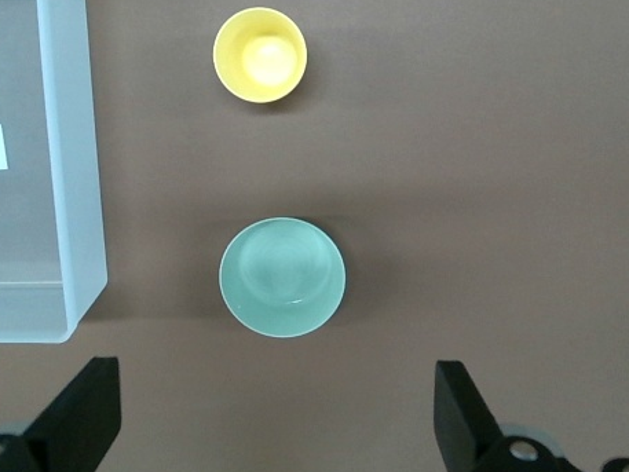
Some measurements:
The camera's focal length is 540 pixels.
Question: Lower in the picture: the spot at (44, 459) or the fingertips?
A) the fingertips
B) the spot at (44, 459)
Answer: B)

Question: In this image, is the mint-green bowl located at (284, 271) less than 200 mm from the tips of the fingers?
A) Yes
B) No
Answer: B)

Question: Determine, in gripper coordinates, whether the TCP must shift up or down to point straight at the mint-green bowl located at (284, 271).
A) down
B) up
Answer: A)

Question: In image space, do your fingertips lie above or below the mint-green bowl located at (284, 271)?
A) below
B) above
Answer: A)

